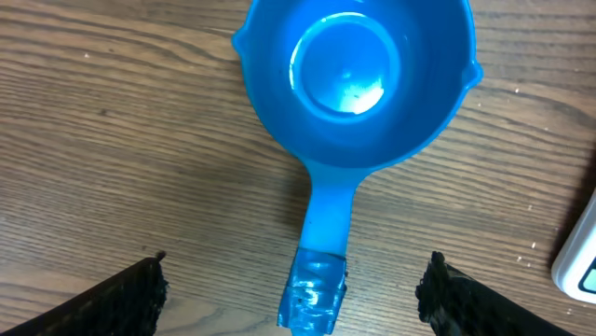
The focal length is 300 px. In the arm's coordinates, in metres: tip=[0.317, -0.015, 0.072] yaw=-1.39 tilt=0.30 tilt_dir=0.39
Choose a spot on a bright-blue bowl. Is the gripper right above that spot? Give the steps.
Bright-blue bowl: pixel (360, 68)
Going straight down, the gripper lands at: (301, 237)
Offset right in the image ≈ 0.028 m
Offset up in the image ≈ 0.074 m
Image right, in the arm's axes = (cos(yaw), sin(yaw)) = (cos(-1.39), sin(-1.39)) = (0.180, -0.984)
Image up, in the arm's axes = (-sin(yaw), cos(yaw)) = (0.984, 0.180)
Move = offset right × image right + offset up × image up = 0.028 × (0.180, -0.984) + 0.074 × (0.984, 0.180) = (0.078, -0.014) m
Goal = tip + move = (0.317, -0.015) + (0.078, -0.014) = (0.395, -0.029) m
Length of the move = √(0.078² + (-0.014)²) = 0.079 m
Lined up (within 0.02 m)? 0.079 ≥ 0.02, so no
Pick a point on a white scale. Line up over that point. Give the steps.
White scale: pixel (574, 266)
Going straight down, the gripper lands at: (301, 237)
Offset right in the image ≈ 0.140 m
Offset up in the image ≈ -0.025 m
Image right, in the arm's axes = (cos(yaw), sin(yaw)) = (cos(-1.39), sin(-1.39)) = (0.180, -0.984)
Image up, in the arm's axes = (-sin(yaw), cos(yaw)) = (0.984, 0.180)
Move = offset right × image right + offset up × image up = 0.140 × (0.180, -0.984) + (-0.025) × (0.984, 0.180) = (0.001, -0.142) m
Goal = tip + move = (0.317, -0.015) + (0.001, -0.142) = (0.318, -0.157) m
Length of the move = √(0.001² + (-0.142)²) = 0.142 m
Lined up already (within 0.02 m)? 0.142 ≥ 0.02, so no
